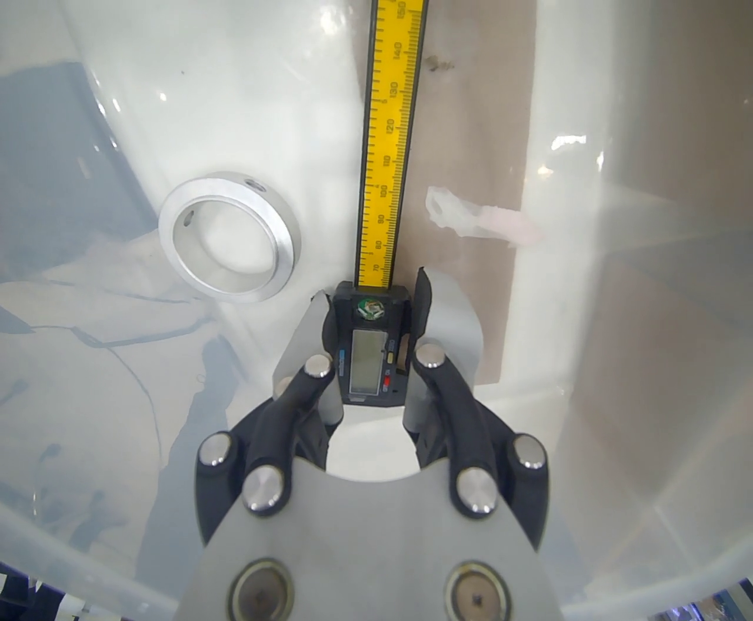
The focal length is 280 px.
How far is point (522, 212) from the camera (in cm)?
10.5
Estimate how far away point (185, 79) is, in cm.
8.1
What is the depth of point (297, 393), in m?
0.079
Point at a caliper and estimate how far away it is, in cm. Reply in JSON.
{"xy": [390, 147], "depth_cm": 8.8}
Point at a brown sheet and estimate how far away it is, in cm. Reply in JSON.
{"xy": [471, 116], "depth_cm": 8.8}
